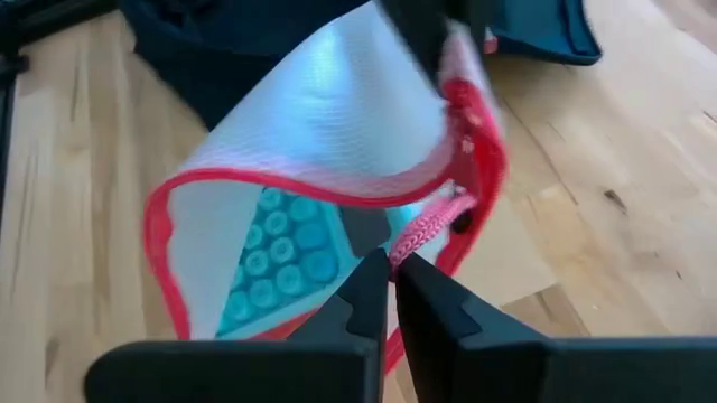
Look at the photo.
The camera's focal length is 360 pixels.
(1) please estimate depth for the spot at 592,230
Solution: 264 millimetres
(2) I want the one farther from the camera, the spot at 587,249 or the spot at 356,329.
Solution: The spot at 587,249
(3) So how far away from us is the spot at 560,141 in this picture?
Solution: 297 millimetres
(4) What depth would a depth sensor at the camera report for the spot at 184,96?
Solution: 392 millimetres
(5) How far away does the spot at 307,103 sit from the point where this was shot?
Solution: 133 millimetres
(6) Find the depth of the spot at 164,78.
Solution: 408 millimetres
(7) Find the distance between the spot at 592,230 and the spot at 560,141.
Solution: 78 millimetres
